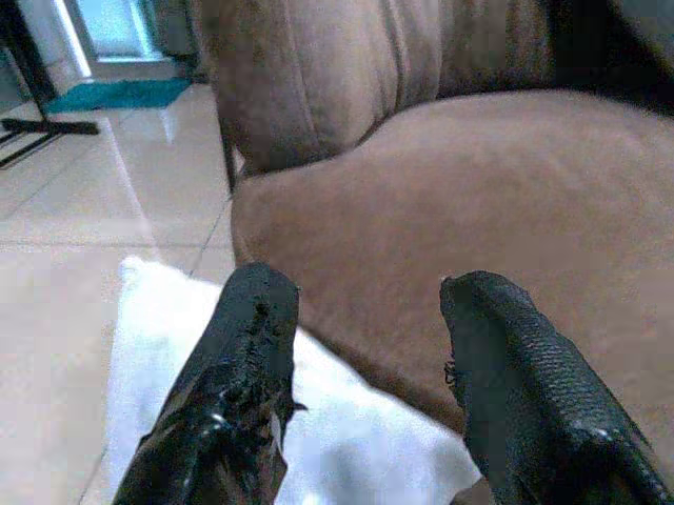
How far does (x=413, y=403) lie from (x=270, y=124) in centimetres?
27.1

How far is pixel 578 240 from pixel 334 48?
10.59 inches

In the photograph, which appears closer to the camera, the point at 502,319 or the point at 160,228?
the point at 502,319

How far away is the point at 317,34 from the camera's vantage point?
0.375 m

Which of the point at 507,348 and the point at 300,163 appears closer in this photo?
the point at 507,348

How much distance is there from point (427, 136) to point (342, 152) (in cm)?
9.0

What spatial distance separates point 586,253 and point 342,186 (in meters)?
0.194

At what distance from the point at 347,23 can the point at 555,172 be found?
238 millimetres

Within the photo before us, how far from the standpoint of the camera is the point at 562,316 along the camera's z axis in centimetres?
24.2

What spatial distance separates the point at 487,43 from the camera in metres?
0.556

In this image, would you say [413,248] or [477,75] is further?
[477,75]

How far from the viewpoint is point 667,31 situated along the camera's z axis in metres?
0.416

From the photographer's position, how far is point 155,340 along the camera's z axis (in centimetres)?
27.0

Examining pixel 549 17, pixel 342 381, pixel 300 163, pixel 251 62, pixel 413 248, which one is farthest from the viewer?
pixel 549 17

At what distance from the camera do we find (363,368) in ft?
0.886

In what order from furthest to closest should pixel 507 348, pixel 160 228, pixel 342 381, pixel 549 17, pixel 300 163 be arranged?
pixel 160 228 > pixel 549 17 > pixel 300 163 > pixel 342 381 > pixel 507 348

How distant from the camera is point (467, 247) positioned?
28.5cm

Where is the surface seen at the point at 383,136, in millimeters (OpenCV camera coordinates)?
(54, -123, 467)

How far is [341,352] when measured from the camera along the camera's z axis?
0.279 m

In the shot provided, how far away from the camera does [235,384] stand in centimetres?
6.1

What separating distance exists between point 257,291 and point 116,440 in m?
0.249

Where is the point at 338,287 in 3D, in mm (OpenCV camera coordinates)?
(3, 28, 297)

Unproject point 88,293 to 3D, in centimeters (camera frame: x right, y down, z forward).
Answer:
(-49.5, 9.1, 85.5)
